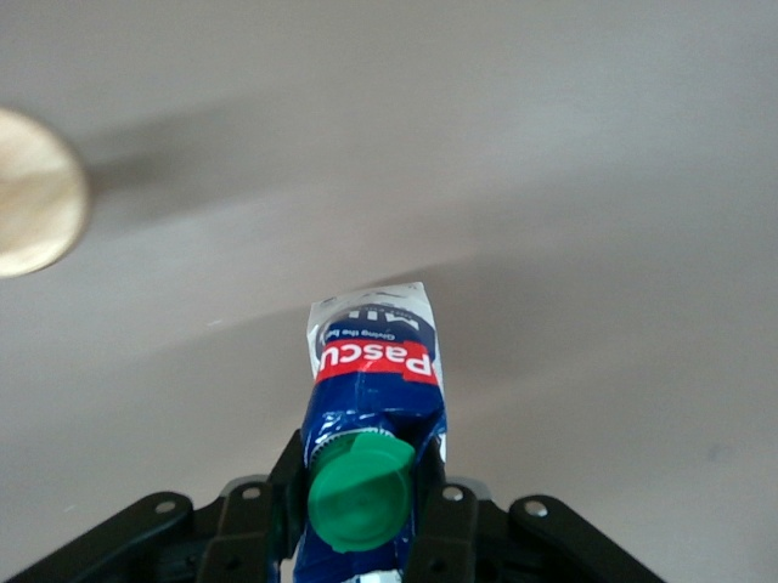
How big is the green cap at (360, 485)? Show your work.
Real span: about 3.1 cm
Opposite edges: (357, 550), (363, 431)
Span in pixels = sqrt((363 - 357)^2 + (550 - 431)^2) = 119 px
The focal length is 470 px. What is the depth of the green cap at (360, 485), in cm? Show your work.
Depth = focal length * real span / span in pixels = 470 * 3.1 / 119 = 12.2 cm
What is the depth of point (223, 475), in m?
0.421
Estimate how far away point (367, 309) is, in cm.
19.5
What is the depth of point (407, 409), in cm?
14.5
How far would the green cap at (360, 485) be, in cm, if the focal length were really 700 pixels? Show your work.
Depth = focal length * real span / span in pixels = 700 * 3.1 / 119 = 18.2 cm
